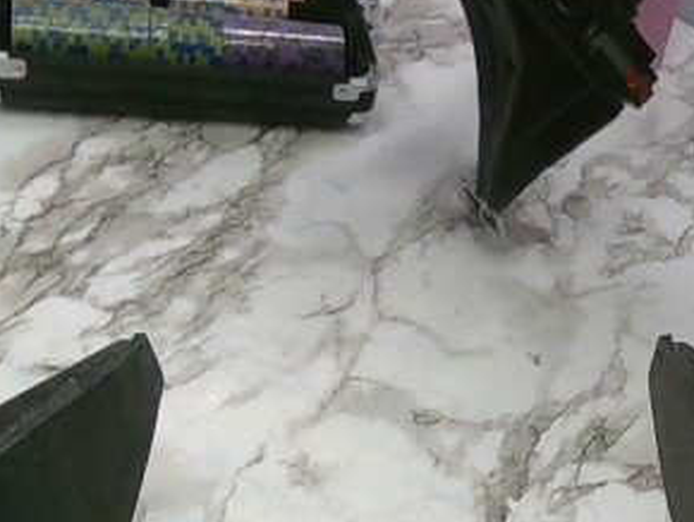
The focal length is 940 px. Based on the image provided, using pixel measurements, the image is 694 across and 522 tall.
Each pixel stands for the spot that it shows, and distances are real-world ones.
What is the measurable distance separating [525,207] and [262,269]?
160 mm

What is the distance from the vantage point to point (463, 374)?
16.59 inches

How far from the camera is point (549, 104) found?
1.390ft

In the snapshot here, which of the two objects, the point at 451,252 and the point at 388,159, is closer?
the point at 451,252

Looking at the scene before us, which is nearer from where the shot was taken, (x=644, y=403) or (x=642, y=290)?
(x=644, y=403)

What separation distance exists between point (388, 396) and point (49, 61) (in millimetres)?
238

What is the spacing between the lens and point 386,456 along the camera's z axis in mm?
383

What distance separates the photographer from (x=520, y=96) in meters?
0.416

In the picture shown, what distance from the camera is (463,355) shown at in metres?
0.430

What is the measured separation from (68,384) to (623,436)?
0.334 meters

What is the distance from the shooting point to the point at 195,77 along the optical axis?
494mm

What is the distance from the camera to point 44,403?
0.119 meters

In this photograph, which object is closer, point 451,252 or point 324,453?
point 324,453

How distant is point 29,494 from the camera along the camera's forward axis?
0.109 metres

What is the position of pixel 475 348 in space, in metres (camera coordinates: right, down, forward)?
(0.060, 0.041, 0.435)

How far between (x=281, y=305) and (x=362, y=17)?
207 mm

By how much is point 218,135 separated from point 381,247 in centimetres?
11.2

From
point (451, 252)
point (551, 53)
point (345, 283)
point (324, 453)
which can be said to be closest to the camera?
point (324, 453)

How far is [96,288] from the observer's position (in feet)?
1.376

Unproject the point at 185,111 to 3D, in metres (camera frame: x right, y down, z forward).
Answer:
(-0.085, -0.080, 0.511)

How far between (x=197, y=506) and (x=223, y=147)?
21.6 centimetres

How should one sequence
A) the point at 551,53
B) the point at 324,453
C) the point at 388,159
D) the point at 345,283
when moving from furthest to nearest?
the point at 388,159, the point at 345,283, the point at 551,53, the point at 324,453

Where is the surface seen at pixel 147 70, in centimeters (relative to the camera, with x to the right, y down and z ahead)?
(-10.1, -9.7, 48.9)
